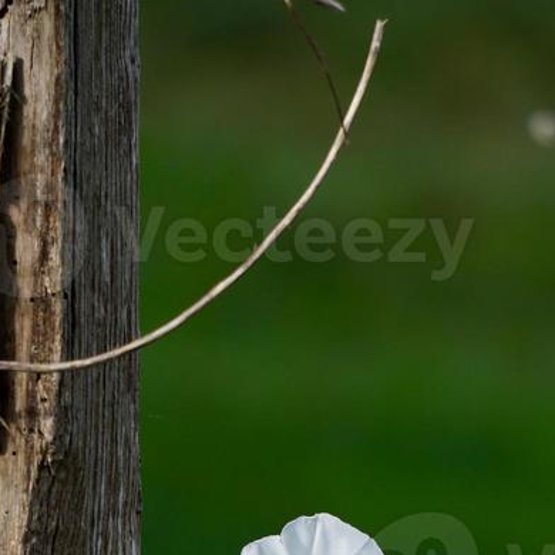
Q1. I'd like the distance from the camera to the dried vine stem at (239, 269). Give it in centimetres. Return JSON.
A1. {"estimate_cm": 75.4}

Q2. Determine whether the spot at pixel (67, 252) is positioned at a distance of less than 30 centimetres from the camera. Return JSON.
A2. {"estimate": false}

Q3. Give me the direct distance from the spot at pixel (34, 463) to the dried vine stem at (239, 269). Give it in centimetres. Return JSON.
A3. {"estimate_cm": 10.2}

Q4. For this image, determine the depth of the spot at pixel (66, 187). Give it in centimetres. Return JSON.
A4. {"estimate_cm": 79.4}

